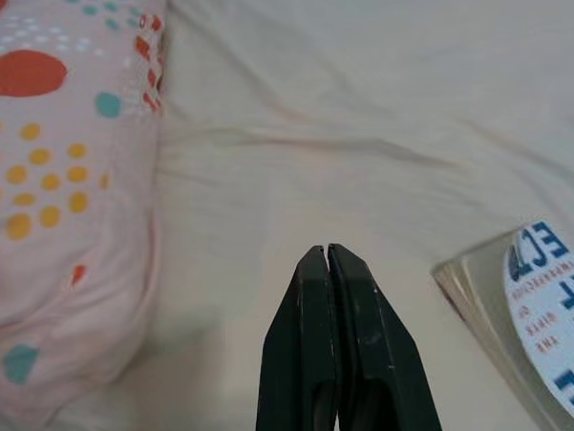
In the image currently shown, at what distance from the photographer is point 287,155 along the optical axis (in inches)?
18.33

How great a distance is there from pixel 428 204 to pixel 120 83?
0.348 metres

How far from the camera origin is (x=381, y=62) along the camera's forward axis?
0.553 m

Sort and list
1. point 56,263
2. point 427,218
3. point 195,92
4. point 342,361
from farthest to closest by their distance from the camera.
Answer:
1. point 195,92
2. point 427,218
3. point 56,263
4. point 342,361

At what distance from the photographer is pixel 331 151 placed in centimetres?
47.0

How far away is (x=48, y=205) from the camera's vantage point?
0.281 m

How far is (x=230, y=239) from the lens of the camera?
0.407 metres

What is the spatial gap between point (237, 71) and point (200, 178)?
184 millimetres

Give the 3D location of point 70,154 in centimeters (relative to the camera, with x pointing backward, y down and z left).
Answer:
(-30.8, -4.9, 17.3)

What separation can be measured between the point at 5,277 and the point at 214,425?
0.196 m

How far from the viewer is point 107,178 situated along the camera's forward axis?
1.048 feet

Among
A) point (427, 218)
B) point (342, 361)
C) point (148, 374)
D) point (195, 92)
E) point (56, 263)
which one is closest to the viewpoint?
point (342, 361)

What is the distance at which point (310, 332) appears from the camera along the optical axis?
74 millimetres

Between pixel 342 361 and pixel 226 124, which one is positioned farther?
pixel 226 124

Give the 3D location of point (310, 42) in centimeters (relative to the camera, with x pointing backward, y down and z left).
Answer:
(-57.0, -25.7, -3.5)

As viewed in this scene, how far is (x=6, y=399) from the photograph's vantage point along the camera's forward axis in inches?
11.02

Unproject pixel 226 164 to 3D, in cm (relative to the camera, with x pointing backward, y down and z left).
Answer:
(-45.8, -6.0, 7.1)

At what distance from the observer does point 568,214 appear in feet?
1.413

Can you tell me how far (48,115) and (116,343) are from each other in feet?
0.631

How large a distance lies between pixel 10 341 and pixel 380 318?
29.2 cm

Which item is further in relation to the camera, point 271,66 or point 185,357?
point 271,66

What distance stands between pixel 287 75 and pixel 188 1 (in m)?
0.239
